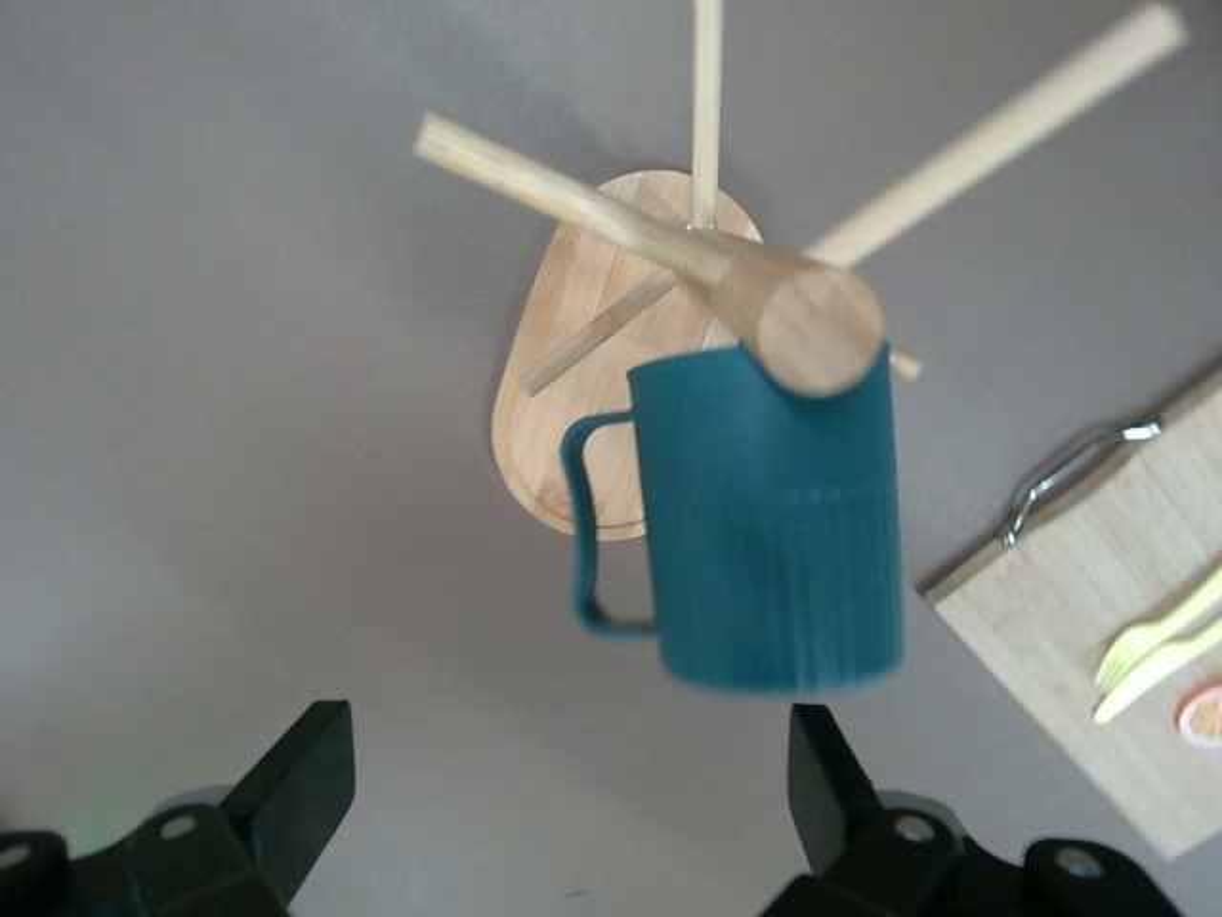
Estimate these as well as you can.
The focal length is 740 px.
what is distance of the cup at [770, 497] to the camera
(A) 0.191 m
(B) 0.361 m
(A) 0.191 m
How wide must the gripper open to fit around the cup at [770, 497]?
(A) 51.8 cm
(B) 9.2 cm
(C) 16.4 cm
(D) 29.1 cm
(B) 9.2 cm
